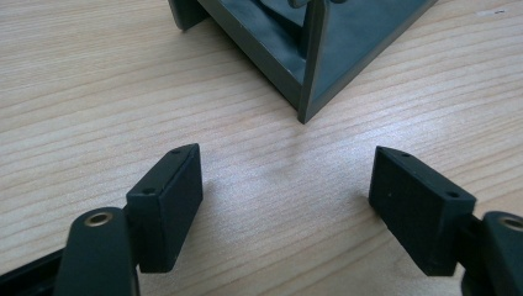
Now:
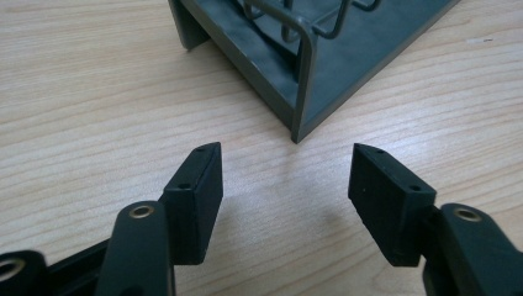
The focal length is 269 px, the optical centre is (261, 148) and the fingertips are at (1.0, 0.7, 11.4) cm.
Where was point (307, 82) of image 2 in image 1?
[316, 56]
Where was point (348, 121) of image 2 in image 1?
[357, 99]
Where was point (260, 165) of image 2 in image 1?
[266, 148]
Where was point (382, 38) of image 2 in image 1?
[390, 11]
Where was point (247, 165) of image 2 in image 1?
[252, 148]
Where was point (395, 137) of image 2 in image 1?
[408, 114]
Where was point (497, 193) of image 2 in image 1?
[520, 168]
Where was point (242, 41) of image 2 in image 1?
[242, 14]
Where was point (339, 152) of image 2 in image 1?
[350, 131]
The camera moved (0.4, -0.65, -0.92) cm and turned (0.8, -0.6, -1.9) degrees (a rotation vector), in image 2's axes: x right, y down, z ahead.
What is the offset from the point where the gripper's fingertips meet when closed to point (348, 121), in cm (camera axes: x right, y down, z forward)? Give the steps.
In image 1: (357, 99)
Lens distortion: small
With the camera's turn undone = (357, 99) rotated by (-0.8, 0.6, 1.9) degrees = (361, 106)
Shift in y = 106 − 121 = -15 px
Pixels from centre = 106 − 148 = -42 px
Depth = (focal length × move down − pixels from centre × move ahead) ÷ shift = (269 × (-0.65) − (-42) × (-0.92)) ÷ (-15) = (-174.85 − 38.64) ÷ (-15) = -213.49 ÷ (-15) = 14.2 cm
Right of the camera = (x − centre x) × depth ÷ focal length = (348 − 261) × 14.2 ÷ 269 = 4.6 cm
Down from the camera = (y − centre y) × depth ÷ focal length = (121 − 148) × 14.2 ÷ 269 = -1.4 cm
From the fingertips = (right, down, depth) − fingertips = (4.6, -1.4, 14.2) − (1.0, 0.7, 11.4) = (3.6, -2.1, 2.8) cm
Between the fingers? no
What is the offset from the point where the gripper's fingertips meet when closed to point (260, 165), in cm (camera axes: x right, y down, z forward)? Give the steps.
In image 1: (266, 148)
Lens distortion: small
With the camera's turn undone = (266, 148) rotated by (-0.8, 0.6, 1.9) degrees = (269, 152)
Shift in y = 152 − 165 = -13 px
Pixels from centre = 152 − 148 = 4 px
Depth = (focal length × move down − pixels from centre × move ahead) ÷ shift = (269 × (-0.65) − 4 × (-0.92)) ÷ (-13) = (-174.85 − (-3.68)) ÷ (-13) = -171.17 ÷ (-13) = 13.2 cm
Right of the camera = (x − centre x) × depth ÷ focal length = (260 − 261) × 13.2 ÷ 269 = 0.0 cm
Down from the camera = (y − centre y) × depth ÷ focal length = (165 − 148) × 13.2 ÷ 269 = 0.8 cm
From the fingertips = (right, down, depth) − fingertips = (0.0, 0.8, 13.2) − (1.0, 0.7, 11.4) = (-1.0, 0.1, 1.8) cm
Between the fingers? no
